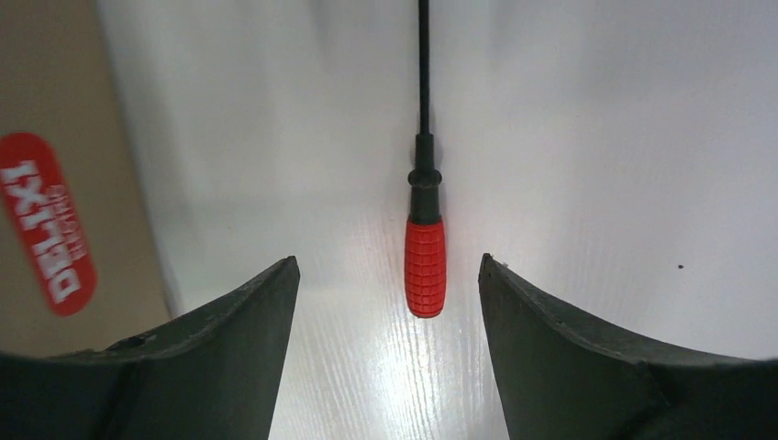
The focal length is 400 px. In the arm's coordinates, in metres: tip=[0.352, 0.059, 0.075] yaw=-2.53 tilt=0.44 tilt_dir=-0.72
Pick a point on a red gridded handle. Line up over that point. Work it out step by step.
Red gridded handle: pixel (425, 236)
Spot straight below the gripper: (402, 199)
Error right in the picture ≈ 0.013 m
Error up in the picture ≈ -0.011 m
Picture right, in the arm's axes = (cos(yaw), sin(yaw)) = (cos(-2.53), sin(-2.53)) = (-0.819, -0.574)
Picture up, in the arm's axes = (-sin(yaw), cos(yaw)) = (0.574, -0.819)
Move = error right × picture right + error up × picture up = 0.013 × (-0.819, -0.574) + (-0.011) × (0.574, -0.819) = (-0.017, 0.002) m
Goal = tip + move = (0.352, 0.059) + (-0.017, 0.002) = (0.335, 0.061) m
Distance to move = √((-0.017)² + 0.002²) = 0.017 m
Lined up already (within 0.02 m)? 0.017 < 0.02, so yes
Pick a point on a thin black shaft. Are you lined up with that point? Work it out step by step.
Thin black shaft: pixel (425, 93)
Spot straight below the gripper: (402, 199)
Error right in the picture ≈ 0.009 m
Error up in the picture ≈ 0.053 m
Picture right, in the arm's axes = (cos(yaw), sin(yaw)) = (cos(-2.53), sin(-2.53)) = (-0.819, -0.574)
Picture up, in the arm's axes = (-sin(yaw), cos(yaw)) = (0.574, -0.819)
Move = error right × picture right + error up × picture up = 0.009 × (-0.819, -0.574) + 0.053 × (0.574, -0.819) = (0.023, -0.049) m
Goal = tip + move = (0.352, 0.059) + (0.023, -0.049) = (0.375, 0.010) m
Distance to move = √(0.023² + (-0.049)²) = 0.054 m
Lined up (within 0.02 m)? 0.054 ≥ 0.02, so no
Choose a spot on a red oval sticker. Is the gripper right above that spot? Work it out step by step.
Red oval sticker: pixel (36, 192)
Spot straight below the gripper: (402, 199)
Error right in the picture ≈ -0.134 m
Error up in the picture ≈ 0.025 m
Picture right, in the arm's axes = (cos(yaw), sin(yaw)) = (cos(-2.53), sin(-2.53)) = (-0.819, -0.574)
Picture up, in the arm's axes = (-sin(yaw), cos(yaw)) = (0.574, -0.819)
Move = error right × picture right + error up × picture up = -0.134 × (-0.819, -0.574) + 0.025 × (0.574, -0.819) = (0.124, 0.056) m
Goal = tip + move = (0.352, 0.059) + (0.124, 0.056) = (0.476, 0.115) m
Distance to move = √(0.124² + 0.056²) = 0.136 m
Lined up (within 0.02 m)? 0.136 ≥ 0.02, so no
